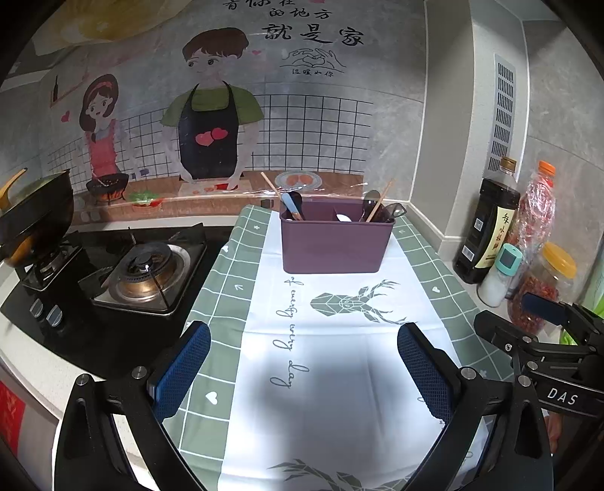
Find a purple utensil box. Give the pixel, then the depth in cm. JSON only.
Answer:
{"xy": [334, 246], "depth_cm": 38.2}

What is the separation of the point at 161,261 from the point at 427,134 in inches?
25.98

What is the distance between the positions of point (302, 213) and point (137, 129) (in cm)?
52.9

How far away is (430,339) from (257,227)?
418 mm

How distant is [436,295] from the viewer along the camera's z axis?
366 millimetres

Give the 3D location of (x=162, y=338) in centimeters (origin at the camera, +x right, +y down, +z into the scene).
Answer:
(-19.5, 11.5, 26.3)

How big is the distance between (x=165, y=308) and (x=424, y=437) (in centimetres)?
38.4

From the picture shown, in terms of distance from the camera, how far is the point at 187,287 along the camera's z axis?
1.152 ft

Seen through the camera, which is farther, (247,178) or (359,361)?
(247,178)

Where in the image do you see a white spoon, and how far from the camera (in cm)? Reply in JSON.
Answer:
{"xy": [342, 217], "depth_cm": 37.9}

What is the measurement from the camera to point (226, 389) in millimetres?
224

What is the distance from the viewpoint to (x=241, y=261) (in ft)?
1.376

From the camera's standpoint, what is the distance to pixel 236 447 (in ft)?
0.547

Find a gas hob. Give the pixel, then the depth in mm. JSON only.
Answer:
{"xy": [144, 272], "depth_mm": 334}

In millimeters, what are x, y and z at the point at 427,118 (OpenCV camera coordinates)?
(316, -347, 452)

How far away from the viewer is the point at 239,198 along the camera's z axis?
1.890 feet

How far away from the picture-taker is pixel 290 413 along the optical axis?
0.683ft

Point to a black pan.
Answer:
[34, 215]

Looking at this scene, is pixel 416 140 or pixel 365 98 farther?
pixel 416 140

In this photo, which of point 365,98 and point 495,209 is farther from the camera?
point 365,98

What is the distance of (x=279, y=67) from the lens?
1.320ft

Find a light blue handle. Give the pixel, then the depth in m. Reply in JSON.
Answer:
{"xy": [291, 205], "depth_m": 0.393}
